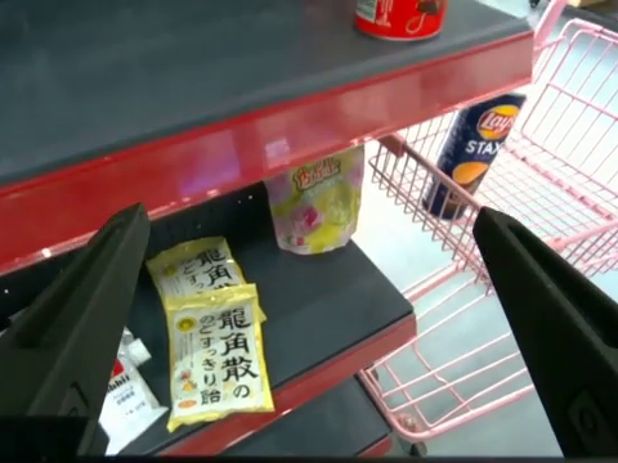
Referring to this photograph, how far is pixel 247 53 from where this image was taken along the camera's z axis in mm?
292

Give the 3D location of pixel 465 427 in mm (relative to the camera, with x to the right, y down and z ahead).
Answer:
(376, 476, 1034)

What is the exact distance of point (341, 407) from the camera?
0.932 meters

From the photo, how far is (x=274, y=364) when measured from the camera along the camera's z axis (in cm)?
57.3

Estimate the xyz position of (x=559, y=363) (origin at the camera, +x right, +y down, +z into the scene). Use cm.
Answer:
(5.4, 2.9, 9.4)

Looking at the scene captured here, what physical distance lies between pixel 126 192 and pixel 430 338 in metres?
1.102

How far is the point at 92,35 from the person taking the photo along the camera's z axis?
0.327m

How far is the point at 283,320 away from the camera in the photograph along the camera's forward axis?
622 millimetres

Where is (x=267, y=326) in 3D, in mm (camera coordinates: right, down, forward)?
(-63, 140, 615)

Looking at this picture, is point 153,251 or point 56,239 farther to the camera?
point 153,251

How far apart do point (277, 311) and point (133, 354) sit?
210mm

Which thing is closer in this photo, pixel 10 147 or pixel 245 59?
pixel 10 147

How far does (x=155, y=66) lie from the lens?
283 millimetres

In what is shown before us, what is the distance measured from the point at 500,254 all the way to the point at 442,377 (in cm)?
109.5

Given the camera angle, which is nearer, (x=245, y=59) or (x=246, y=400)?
(x=245, y=59)

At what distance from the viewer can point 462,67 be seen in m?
0.316

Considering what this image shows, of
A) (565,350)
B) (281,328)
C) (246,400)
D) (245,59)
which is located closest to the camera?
(565,350)

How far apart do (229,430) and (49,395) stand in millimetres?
514

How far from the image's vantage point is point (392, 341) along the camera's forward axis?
0.637 meters

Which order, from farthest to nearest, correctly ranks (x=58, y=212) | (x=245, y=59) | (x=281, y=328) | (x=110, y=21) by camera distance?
(x=281, y=328) → (x=110, y=21) → (x=245, y=59) → (x=58, y=212)

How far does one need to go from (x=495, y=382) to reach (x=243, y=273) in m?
0.794

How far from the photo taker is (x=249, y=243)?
0.723 m

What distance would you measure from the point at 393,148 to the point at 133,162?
441 millimetres
